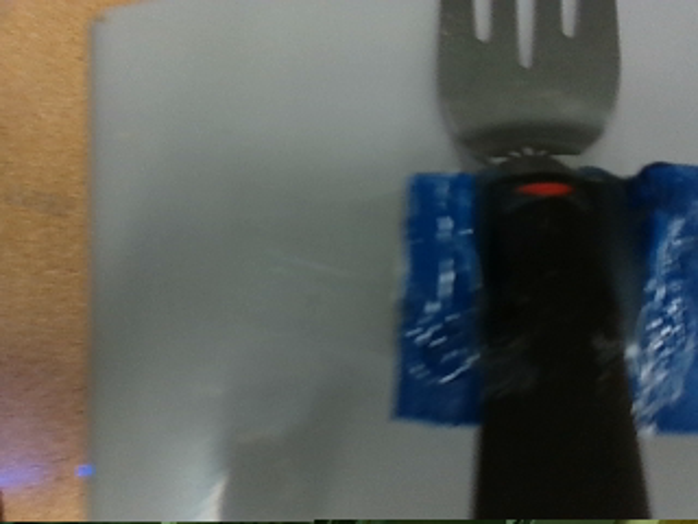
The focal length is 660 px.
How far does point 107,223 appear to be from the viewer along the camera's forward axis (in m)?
0.169

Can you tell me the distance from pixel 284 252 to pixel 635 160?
8.5 cm

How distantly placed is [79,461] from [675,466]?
0.363m

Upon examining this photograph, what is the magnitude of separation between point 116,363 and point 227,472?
3.8 cm

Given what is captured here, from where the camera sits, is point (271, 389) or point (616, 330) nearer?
point (616, 330)

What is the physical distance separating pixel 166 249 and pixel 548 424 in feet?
0.350

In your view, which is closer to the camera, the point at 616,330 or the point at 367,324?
the point at 616,330

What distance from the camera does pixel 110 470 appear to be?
0.154m

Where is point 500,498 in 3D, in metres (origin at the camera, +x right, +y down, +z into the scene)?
(0.019, 0.031, 0.089)

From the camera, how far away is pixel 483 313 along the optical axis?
10.6cm

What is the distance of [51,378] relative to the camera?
1.374ft

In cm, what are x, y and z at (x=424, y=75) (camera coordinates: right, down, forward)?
(1.6, -4.6, 16.7)

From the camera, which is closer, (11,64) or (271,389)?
(271,389)

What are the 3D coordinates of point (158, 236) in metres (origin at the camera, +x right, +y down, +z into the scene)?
(-0.050, -0.006, 0.166)

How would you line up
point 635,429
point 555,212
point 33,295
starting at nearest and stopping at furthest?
1. point 635,429
2. point 555,212
3. point 33,295

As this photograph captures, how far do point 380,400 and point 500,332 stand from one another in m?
0.053

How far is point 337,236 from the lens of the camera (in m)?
0.159

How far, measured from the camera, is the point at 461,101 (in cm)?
16.0

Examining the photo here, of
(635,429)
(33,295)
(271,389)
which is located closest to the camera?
(635,429)

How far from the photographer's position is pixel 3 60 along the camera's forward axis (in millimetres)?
477

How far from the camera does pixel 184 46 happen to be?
178 millimetres

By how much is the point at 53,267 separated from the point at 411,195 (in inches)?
15.28

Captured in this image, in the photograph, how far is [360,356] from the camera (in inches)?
5.95
